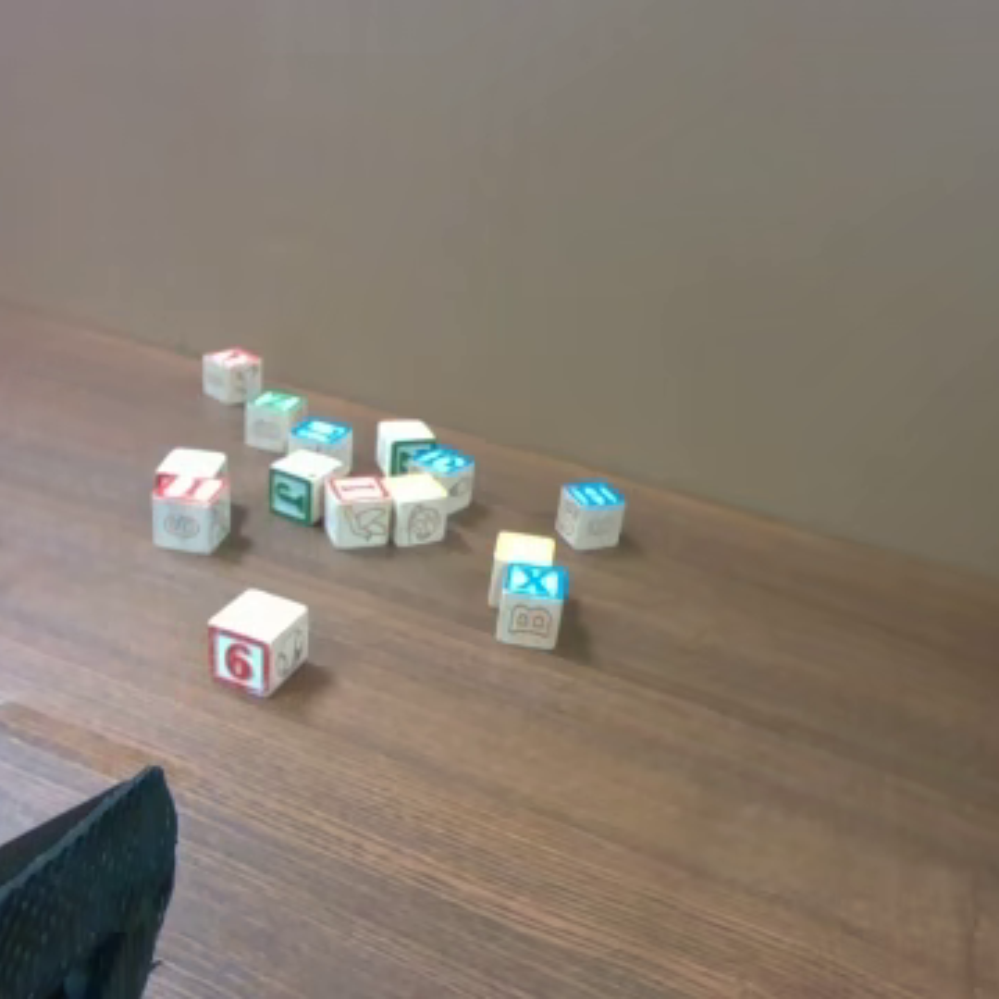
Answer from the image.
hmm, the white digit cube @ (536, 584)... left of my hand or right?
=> Left.
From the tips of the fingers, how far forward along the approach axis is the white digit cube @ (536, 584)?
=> 31.2cm.
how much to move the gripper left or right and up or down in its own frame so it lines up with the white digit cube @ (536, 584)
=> 3.8cm to the left and 15.1cm down.
